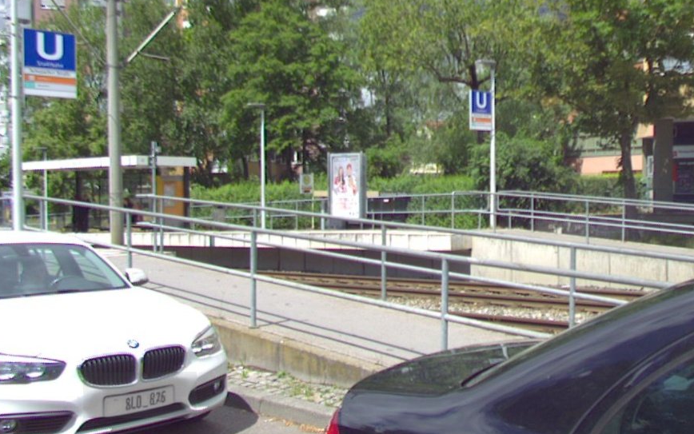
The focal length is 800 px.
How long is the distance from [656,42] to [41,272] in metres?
20.8

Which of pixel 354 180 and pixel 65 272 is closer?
pixel 65 272

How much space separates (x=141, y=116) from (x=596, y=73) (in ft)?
123

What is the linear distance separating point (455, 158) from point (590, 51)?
2945 centimetres

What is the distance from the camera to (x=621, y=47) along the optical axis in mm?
24676

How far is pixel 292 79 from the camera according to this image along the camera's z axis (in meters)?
52.0

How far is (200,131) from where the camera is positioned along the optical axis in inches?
2120

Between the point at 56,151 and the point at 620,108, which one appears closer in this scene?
the point at 620,108

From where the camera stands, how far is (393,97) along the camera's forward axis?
6452 cm

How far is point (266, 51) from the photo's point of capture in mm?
51852

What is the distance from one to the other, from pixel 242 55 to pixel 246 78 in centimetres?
147

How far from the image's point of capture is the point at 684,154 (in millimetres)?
30009

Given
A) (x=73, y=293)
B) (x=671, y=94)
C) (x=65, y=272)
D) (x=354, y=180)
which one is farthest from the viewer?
(x=671, y=94)

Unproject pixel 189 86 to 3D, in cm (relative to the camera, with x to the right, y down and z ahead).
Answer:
(-1057, -864, 5605)

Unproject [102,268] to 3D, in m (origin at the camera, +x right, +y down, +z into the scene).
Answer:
(-1.95, 0.40, 6.73)

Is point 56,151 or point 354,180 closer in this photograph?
point 354,180

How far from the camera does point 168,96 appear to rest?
54.5 meters

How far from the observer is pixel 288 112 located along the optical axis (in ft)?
186

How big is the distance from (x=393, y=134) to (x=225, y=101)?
20404mm

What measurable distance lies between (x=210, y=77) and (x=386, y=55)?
72.5ft

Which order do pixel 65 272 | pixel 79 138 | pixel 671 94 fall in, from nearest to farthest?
pixel 65 272, pixel 671 94, pixel 79 138

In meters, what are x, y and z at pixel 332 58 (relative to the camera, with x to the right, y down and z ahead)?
(-0.84, -9.82, 51.20)

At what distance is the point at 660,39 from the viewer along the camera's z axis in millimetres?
22616
